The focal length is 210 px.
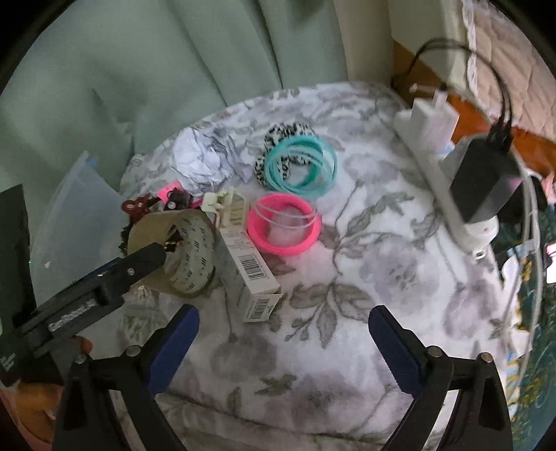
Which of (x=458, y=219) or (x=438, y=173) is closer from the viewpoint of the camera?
(x=458, y=219)

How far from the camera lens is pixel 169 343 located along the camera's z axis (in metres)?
0.074

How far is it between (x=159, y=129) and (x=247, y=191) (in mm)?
336

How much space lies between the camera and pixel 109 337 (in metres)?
0.238

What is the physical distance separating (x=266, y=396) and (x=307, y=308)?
0.084m

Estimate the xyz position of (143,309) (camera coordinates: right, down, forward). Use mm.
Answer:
(-180, 85, 225)

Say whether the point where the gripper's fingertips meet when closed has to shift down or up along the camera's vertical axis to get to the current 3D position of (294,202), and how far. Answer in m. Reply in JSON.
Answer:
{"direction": "up", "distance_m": 0.076}

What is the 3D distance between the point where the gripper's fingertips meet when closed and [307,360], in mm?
65

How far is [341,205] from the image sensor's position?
0.203m

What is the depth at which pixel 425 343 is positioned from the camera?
0.418 ft

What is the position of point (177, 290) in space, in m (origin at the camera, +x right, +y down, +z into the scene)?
(-0.094, 0.041, 0.172)

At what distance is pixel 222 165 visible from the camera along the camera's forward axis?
0.770 ft

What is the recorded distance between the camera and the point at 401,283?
6.10 inches

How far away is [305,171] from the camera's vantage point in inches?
9.25

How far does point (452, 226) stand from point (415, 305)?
8.3cm

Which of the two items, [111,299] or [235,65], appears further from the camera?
[235,65]

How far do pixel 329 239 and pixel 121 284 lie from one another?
0.169m

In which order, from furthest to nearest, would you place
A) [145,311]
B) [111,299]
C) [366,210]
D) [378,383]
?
[145,311] → [366,210] → [378,383] → [111,299]

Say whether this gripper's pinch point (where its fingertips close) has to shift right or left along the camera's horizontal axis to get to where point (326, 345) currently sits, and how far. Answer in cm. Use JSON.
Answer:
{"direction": "right", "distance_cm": 3.4}

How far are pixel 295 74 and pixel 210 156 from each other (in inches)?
9.45

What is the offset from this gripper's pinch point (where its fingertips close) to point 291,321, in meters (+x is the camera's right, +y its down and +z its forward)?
(0.007, 0.028, 0.042)

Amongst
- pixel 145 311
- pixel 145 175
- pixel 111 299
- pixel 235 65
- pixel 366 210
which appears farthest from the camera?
pixel 145 175

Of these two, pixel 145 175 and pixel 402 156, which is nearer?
pixel 402 156

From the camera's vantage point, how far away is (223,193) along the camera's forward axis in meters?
0.202

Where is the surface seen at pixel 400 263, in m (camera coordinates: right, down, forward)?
(0.101, 0.017, 0.162)

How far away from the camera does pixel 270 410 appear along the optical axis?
5.22 inches

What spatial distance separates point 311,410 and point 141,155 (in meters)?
0.616
